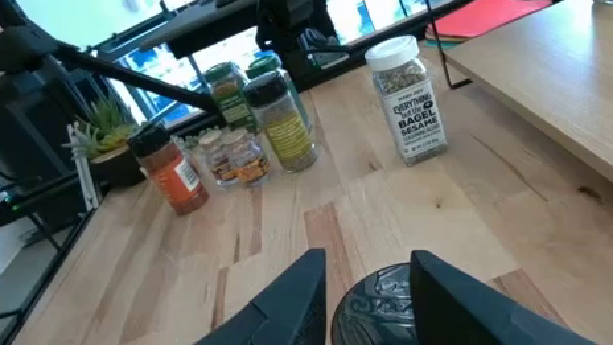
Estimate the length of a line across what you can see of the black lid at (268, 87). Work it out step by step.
Physical size ≈ 4.2 cm
Edge pixels: (247, 98), (284, 80)
Apparent size = √((284 - 247)² + (98 - 80)²) = 41 px
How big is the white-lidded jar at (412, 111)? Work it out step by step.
Physical size ≈ 11.1 cm
Edge pixels: (387, 40), (428, 157)
Apparent size = √((428 - 387)² + (157 - 40)²) = 124 px
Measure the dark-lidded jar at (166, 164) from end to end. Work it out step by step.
Physical size ≈ 10.7 cm
Edge pixels: (141, 131), (199, 208)
Apparent size = √((199 - 141)² + (208 - 131)²) = 96 px
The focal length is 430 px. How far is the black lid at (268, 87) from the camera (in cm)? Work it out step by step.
Depth = focal length · physical size / apparent size = 430 · 4.2 / 41 = 44.0 cm
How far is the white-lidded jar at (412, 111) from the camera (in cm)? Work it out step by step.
Depth = focal length · physical size / apparent size = 430 · 11.1 / 124 = 38.5 cm
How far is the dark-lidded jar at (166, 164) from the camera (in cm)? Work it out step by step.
Depth = focal length · physical size / apparent size = 430 · 10.7 / 96 = 47.9 cm
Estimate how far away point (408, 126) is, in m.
0.38
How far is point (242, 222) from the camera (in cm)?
43.6
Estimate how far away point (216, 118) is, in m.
0.72
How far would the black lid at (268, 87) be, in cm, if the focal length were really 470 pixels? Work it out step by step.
Depth = focal length · physical size / apparent size = 470 · 4.2 / 41 = 48.1 cm
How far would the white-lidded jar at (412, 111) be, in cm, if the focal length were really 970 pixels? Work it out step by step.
Depth = focal length · physical size / apparent size = 970 · 11.1 / 124 = 86.8 cm
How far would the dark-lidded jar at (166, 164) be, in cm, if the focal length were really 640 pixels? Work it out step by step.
Depth = focal length · physical size / apparent size = 640 · 10.7 / 96 = 71.3 cm
